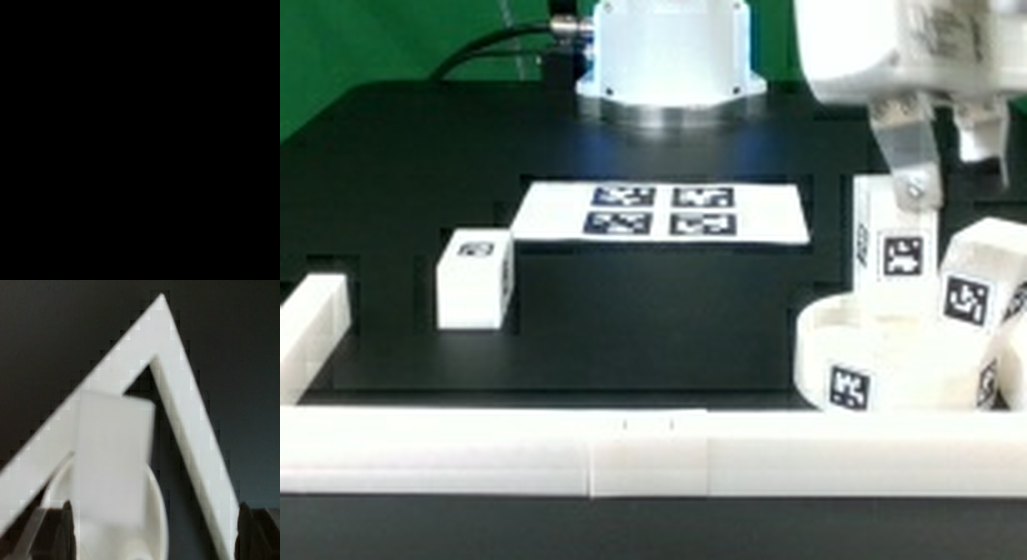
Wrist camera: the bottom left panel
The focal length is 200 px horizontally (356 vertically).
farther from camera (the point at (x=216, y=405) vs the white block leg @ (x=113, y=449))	the point at (x=216, y=405)
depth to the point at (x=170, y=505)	187mm
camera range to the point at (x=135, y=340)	149mm
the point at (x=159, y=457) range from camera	184mm
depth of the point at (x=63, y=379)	167mm
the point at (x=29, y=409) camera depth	163mm
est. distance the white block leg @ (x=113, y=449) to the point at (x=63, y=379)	84mm
